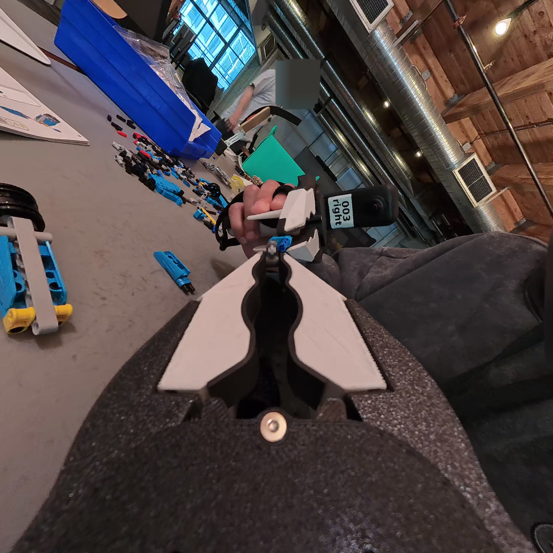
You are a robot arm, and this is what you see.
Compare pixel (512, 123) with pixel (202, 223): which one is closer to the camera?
pixel (202, 223)
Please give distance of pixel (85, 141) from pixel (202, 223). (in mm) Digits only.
176
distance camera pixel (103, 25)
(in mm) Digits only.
415
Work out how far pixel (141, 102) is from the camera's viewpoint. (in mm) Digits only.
465
